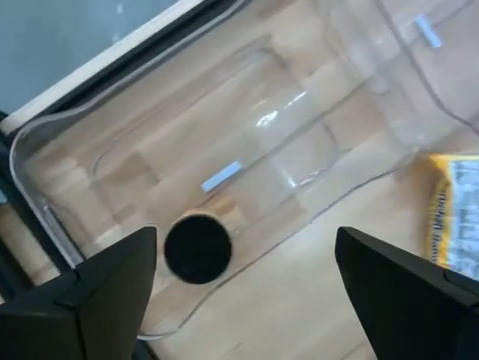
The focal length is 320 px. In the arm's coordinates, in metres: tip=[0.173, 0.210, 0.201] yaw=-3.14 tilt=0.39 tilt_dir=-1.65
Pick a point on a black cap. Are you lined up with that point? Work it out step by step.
Black cap: pixel (196, 248)
Going straight down, the gripper lands at: (223, 211)
Gap right in the image ~ -0.022 m
Gap up in the image ~ -0.019 m
Image right, in the arm's axes = (cos(yaw), sin(yaw)) = (cos(-3.14), sin(-3.14)) = (-1.000, -0.002)
Image up, in the arm's axes = (-sin(yaw), cos(yaw)) = (0.002, -1.000)
Move = gap right * image right + gap up * image up = -0.022 * (-1.000, -0.002) + (-0.019) * (0.002, -1.000) = (0.022, 0.019) m
New position = tip + move = (0.173, 0.210) + (0.022, 0.019) = (0.195, 0.229) m
Distance to move = sqrt(0.022**2 + 0.019**2) = 0.029 m
Lined up (within 0.02 m)? 0.029 >= 0.02, so no
